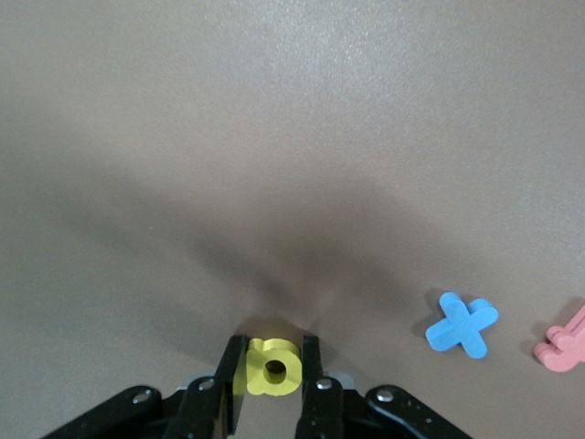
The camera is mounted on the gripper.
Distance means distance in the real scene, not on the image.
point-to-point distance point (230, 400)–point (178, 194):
0.079 m.
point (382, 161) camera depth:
0.135 m.
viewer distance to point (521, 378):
0.158 m.
